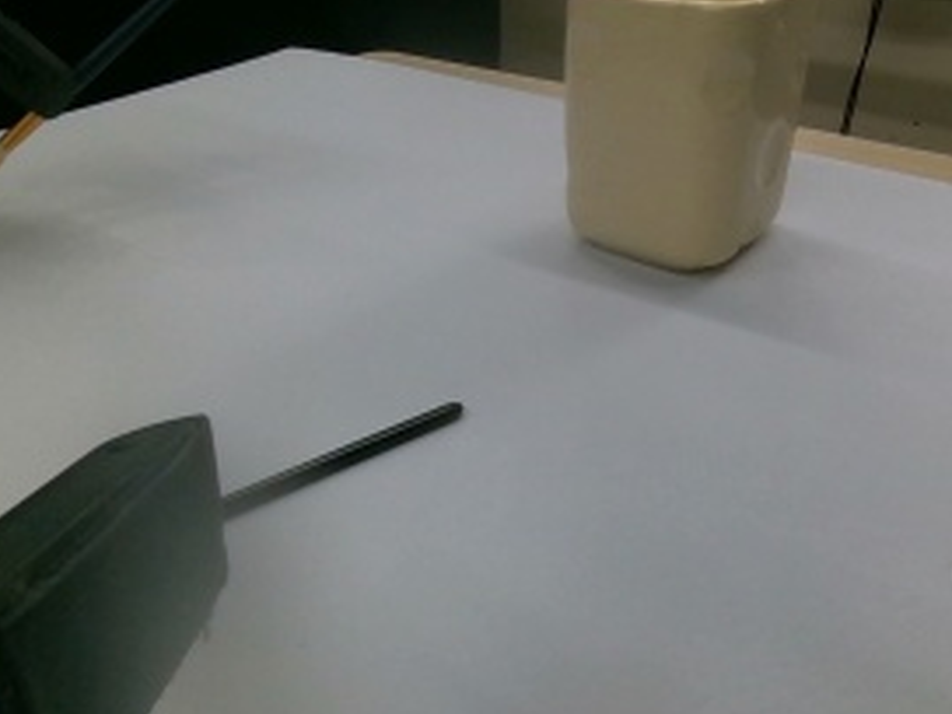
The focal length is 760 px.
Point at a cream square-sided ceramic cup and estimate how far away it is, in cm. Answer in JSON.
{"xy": [687, 40], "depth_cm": 27.2}
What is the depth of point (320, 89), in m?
0.579
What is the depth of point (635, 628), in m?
0.191
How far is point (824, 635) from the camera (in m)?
0.187
